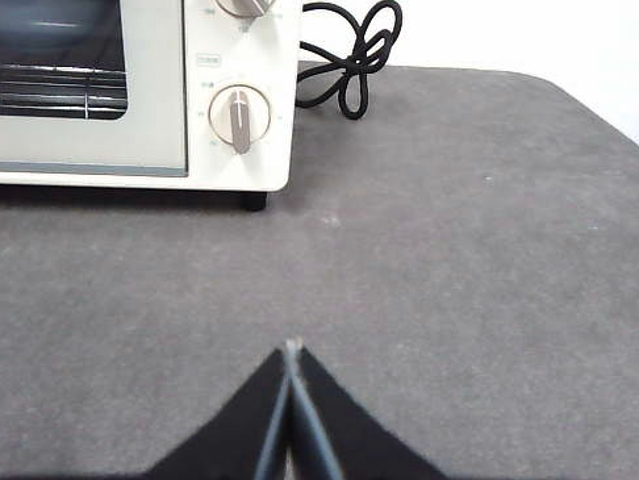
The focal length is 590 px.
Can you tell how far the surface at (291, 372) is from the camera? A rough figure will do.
11 centimeters
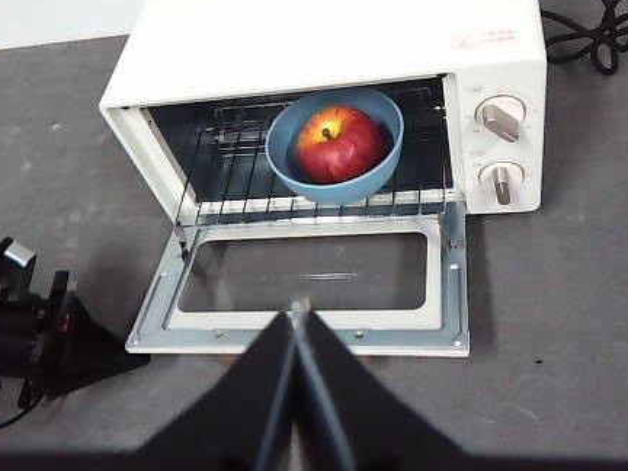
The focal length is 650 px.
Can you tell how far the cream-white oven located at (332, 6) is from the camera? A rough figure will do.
55 centimeters
